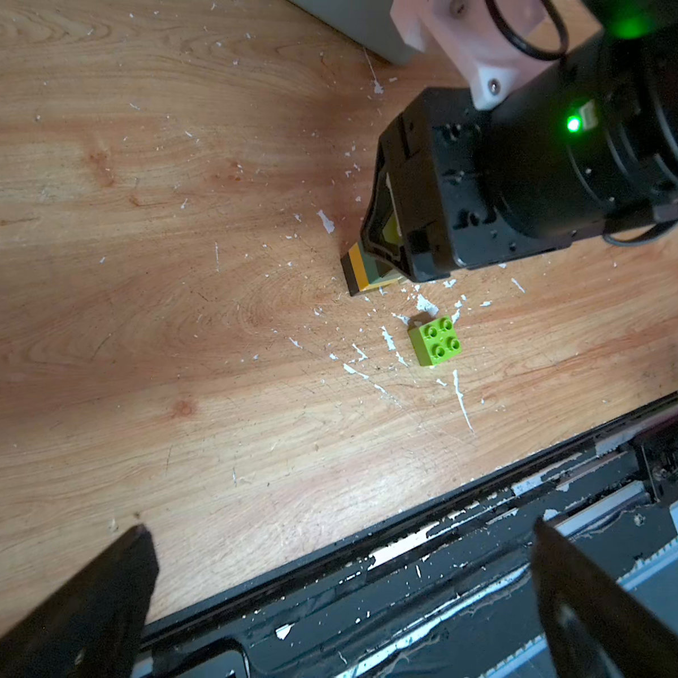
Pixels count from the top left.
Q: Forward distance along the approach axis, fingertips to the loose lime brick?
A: 210 mm.
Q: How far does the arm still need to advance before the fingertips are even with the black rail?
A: 130 mm.
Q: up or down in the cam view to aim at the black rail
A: Down.
